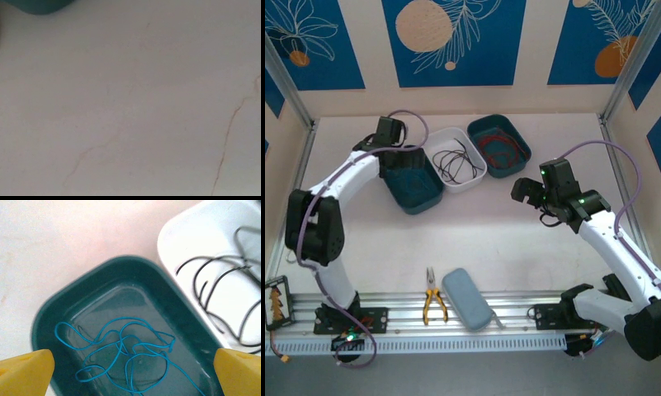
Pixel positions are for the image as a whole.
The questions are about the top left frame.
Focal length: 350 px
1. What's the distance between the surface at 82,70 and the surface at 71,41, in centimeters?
2.8 cm.
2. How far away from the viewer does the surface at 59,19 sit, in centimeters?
30.6 cm.
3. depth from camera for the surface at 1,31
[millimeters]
320 mm.
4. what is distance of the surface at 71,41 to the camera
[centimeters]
29.9 cm.
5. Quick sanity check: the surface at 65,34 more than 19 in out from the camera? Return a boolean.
False
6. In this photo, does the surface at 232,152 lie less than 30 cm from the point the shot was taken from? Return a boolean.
True
